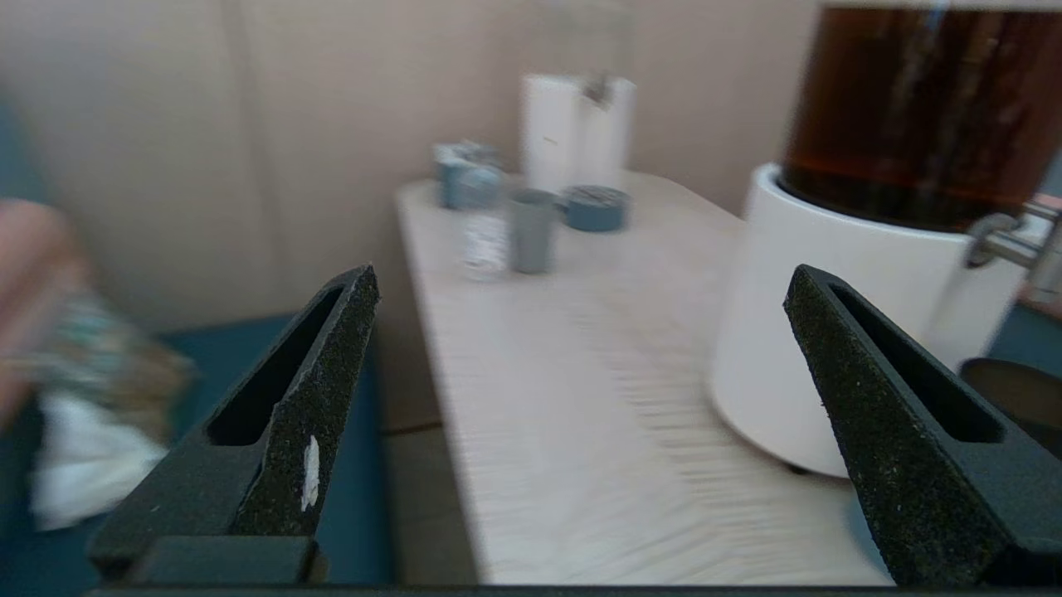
The longest visible dimension of the cup at (533, 212) is 5.0 in.
The cup at (533, 212) is approximately 2.4 in in width.
